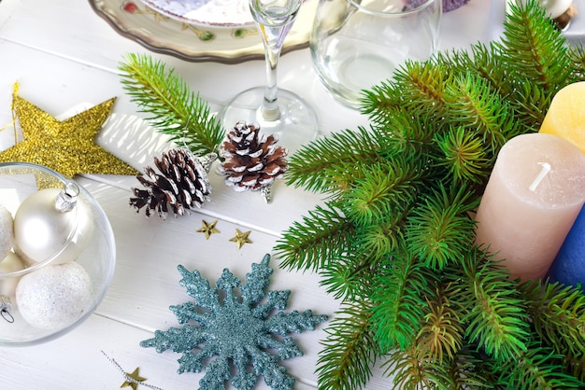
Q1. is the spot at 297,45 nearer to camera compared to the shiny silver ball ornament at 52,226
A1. No

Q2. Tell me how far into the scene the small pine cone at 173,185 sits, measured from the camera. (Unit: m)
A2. The small pine cone at 173,185 sits about 0.714 metres away.

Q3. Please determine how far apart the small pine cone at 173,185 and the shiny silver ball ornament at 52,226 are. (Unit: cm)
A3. Estimated: 9.9 centimetres.

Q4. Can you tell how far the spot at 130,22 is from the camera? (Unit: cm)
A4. The depth is 82.1 centimetres.

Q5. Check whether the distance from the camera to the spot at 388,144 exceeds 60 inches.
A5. No

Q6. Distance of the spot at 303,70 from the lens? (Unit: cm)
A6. The spot at 303,70 sits about 81.9 centimetres away.

